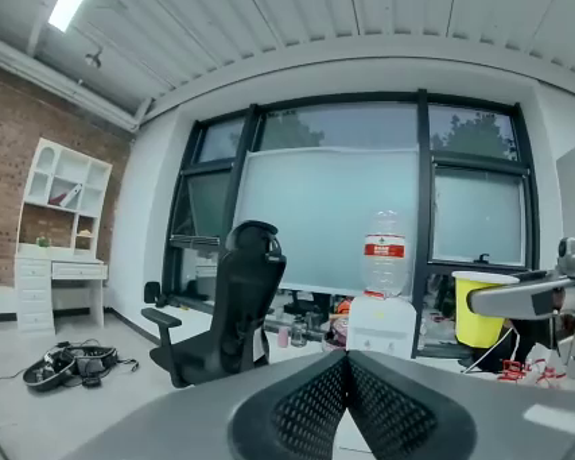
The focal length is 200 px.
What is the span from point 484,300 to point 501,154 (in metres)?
1.94

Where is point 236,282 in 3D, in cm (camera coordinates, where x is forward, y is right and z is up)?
(78.4, -20.1, -19.7)

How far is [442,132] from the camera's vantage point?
4.244ft

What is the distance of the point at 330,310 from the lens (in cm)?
152.1

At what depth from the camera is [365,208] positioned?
1460 millimetres

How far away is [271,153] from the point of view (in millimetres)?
1886

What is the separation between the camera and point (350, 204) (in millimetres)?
1513

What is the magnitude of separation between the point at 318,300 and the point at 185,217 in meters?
1.67

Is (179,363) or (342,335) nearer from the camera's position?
(179,363)

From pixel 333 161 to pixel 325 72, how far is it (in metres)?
0.79

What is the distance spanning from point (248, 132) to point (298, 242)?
1.19 m

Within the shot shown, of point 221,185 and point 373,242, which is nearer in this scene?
point 373,242

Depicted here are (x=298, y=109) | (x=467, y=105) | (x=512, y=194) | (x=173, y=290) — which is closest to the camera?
(x=512, y=194)

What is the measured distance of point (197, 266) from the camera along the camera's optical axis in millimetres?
2164

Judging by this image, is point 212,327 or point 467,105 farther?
point 467,105

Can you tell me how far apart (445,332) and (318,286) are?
3.493ft

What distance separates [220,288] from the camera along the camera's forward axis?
0.75 metres

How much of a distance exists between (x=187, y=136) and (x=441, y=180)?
8.691ft

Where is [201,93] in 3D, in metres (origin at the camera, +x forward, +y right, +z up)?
(2.041, -0.976, 1.448)

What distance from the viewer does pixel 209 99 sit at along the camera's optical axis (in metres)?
2.03

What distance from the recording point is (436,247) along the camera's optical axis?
1.16 meters

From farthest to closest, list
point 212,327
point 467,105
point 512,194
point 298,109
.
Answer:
1. point 298,109
2. point 467,105
3. point 512,194
4. point 212,327

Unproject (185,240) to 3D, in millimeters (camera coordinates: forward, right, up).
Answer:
(2134, -1073, -94)
